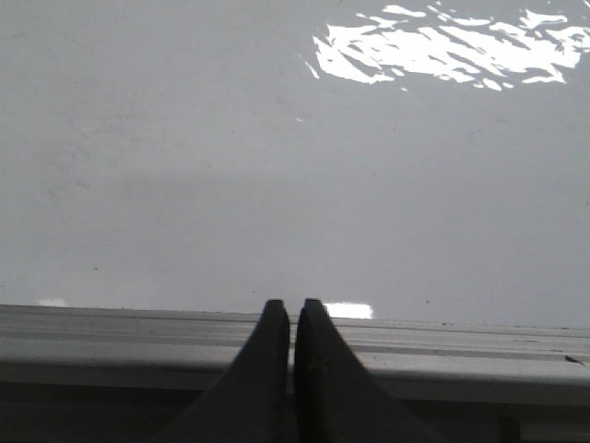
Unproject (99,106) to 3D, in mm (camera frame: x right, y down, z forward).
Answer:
(-79, -39, 185)

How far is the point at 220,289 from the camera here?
0.573 ft

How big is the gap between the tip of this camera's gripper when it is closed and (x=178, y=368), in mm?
68

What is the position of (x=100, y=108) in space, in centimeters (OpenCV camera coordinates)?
(-7.9, -3.8, 18.5)

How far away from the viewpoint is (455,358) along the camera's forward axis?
171mm

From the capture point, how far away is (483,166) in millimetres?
183

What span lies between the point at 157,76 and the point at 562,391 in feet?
0.65

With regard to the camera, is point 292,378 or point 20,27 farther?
point 20,27

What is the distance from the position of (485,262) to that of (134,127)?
149 mm

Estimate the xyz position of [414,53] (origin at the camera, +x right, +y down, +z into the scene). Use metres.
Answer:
(0.049, -0.062, 0.190)

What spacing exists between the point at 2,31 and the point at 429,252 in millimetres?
195

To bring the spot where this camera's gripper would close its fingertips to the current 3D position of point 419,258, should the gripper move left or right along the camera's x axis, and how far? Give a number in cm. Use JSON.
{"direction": "right", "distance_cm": 4.9}

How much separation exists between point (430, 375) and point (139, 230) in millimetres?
122

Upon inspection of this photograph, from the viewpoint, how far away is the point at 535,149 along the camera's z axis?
18.4 cm

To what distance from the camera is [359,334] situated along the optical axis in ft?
0.57

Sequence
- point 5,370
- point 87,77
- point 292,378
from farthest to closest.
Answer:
point 87,77 > point 5,370 > point 292,378

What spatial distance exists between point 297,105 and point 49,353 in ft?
0.43

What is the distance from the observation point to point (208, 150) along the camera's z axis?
183 mm

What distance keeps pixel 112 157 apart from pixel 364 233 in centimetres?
10.5

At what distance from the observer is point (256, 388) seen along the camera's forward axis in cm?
7.4

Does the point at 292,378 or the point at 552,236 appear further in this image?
the point at 552,236

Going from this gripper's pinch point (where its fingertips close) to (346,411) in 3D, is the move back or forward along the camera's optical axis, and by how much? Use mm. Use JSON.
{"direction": "back", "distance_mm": 47}

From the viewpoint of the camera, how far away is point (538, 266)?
0.582 feet

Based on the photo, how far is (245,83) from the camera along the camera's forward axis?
18.7cm

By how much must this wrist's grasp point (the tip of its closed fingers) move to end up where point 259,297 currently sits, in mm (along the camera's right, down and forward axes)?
(-13, 3, 58)

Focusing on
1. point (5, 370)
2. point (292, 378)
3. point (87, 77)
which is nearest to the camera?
point (292, 378)
